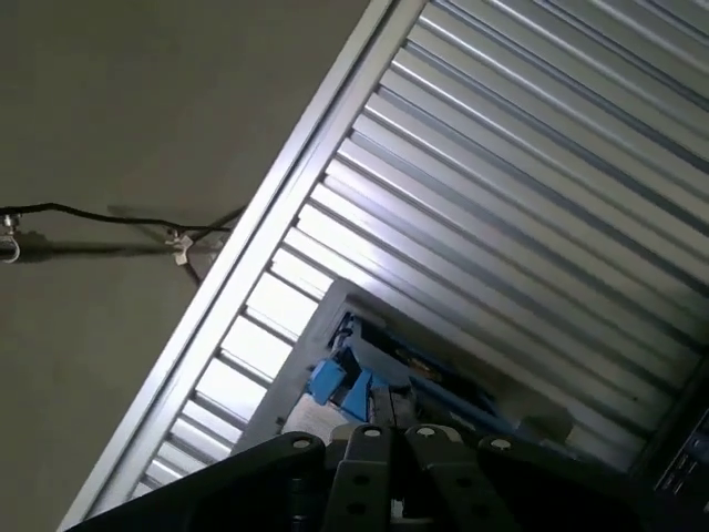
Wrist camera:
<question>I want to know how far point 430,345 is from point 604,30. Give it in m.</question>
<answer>~0.279 metres</answer>
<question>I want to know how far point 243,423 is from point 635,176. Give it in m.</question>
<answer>~0.361 metres</answer>
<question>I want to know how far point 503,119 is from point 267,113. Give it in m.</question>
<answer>~0.845 metres</answer>
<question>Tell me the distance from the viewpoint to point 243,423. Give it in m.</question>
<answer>0.342 metres.</answer>
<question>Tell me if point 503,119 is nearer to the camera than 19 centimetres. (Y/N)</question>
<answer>N</answer>
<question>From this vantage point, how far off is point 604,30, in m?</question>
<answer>0.336 metres or so.</answer>
